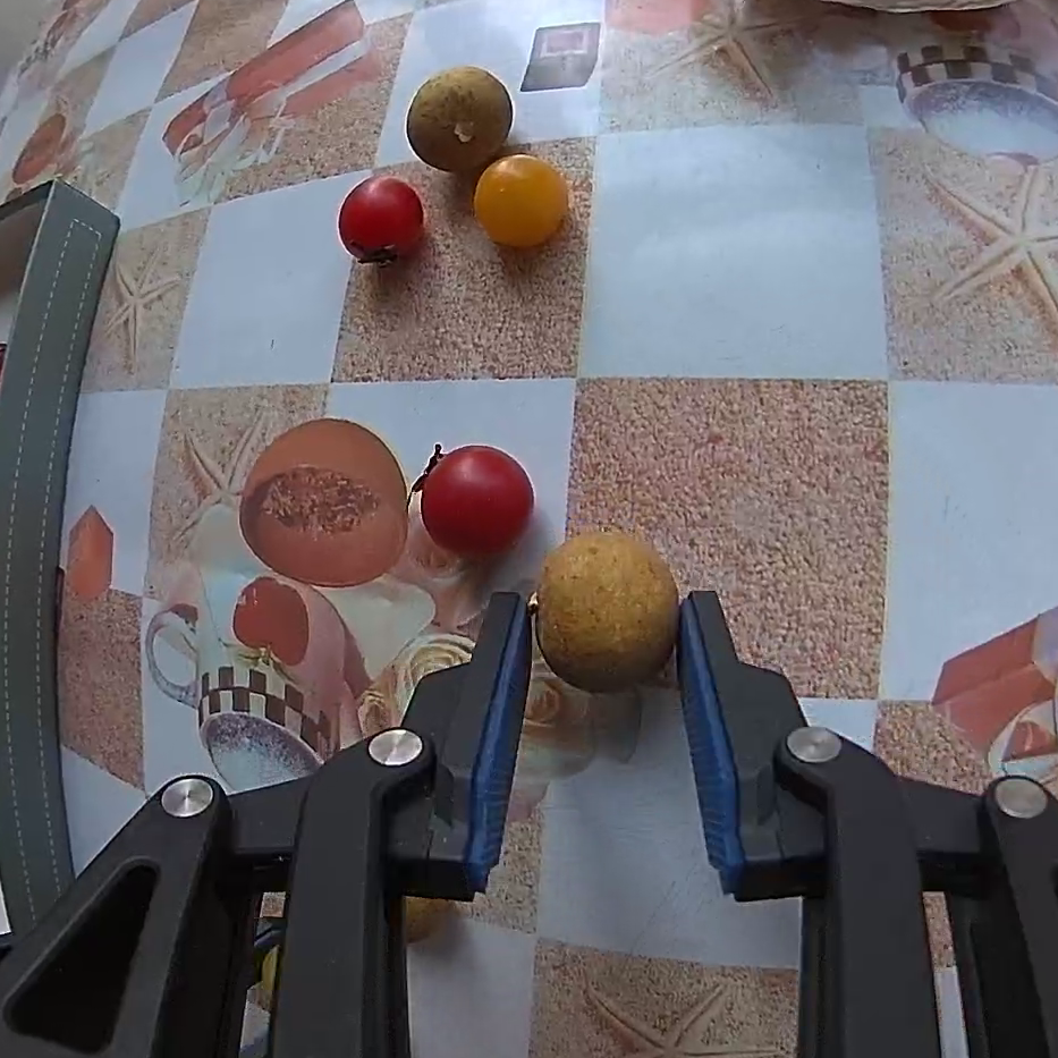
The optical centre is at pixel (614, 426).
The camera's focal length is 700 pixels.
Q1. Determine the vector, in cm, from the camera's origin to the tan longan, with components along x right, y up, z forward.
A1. (0.1, -2.7, 11.0)

